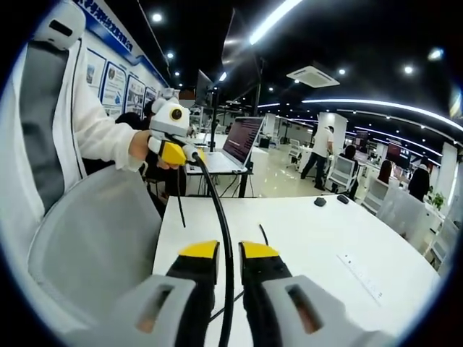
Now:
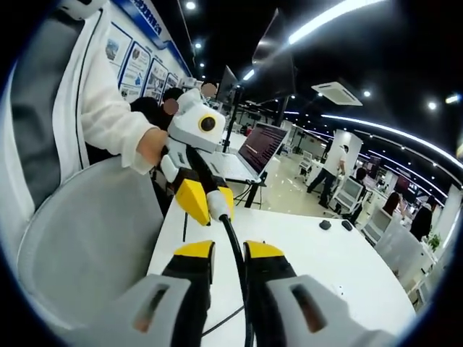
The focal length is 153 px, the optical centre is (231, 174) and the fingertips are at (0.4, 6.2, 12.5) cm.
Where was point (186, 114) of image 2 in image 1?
[159, 111]
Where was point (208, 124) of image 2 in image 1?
[177, 114]
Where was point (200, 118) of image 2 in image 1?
[170, 111]
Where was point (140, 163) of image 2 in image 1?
[132, 162]
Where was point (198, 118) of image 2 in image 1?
[169, 111]
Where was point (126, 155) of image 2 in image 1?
[119, 159]
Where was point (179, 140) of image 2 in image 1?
[158, 130]
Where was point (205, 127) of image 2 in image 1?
[175, 117]
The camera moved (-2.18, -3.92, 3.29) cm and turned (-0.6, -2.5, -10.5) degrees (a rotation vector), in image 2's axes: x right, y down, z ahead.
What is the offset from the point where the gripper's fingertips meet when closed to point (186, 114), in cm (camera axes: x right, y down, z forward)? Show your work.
Match in image 1: (159, 111)
Lens distortion: too large to triangulate
Depth by eye ≈ 19.5 cm
Right of the camera ≈ -6.2 cm
Down from the camera ≈ -8.3 cm
Offset = (right, down, depth) − fingertips = (-6.2, -8.3, 19.5) − (0.4, 6.2, 12.5) = (-6.6, -14.5, 7.0) cm
Between the fingers? no
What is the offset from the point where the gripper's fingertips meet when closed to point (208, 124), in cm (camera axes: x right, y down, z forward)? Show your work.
Match in image 1: (177, 114)
Lens distortion: too large to triangulate
Depth by eye ≈ 21.0 cm
Right of the camera ≈ -3.2 cm
Down from the camera ≈ -7.2 cm
Offset = (right, down, depth) − fingertips = (-3.2, -7.2, 21.0) − (0.4, 6.2, 12.5) = (-3.6, -13.4, 8.5) cm
Between the fingers? no
